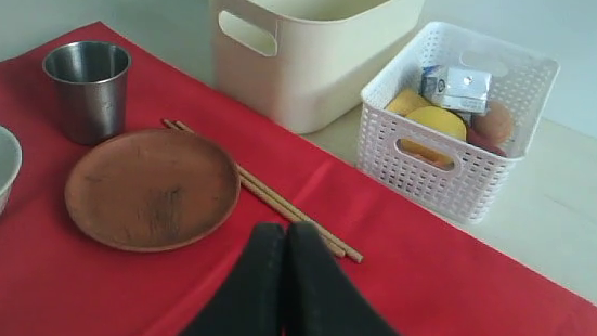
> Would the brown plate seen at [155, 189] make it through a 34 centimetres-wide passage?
Yes
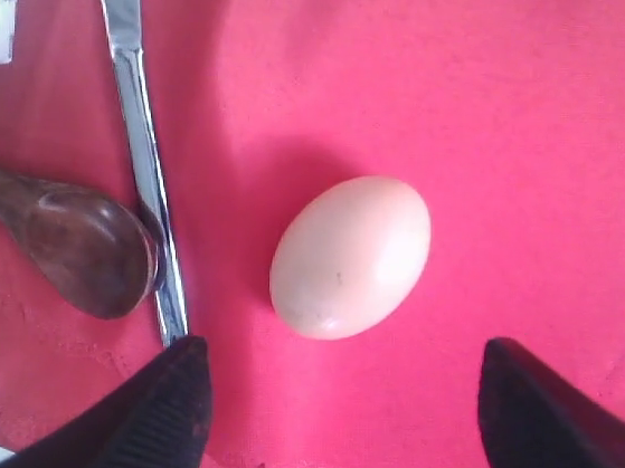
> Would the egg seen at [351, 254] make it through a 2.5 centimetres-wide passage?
No
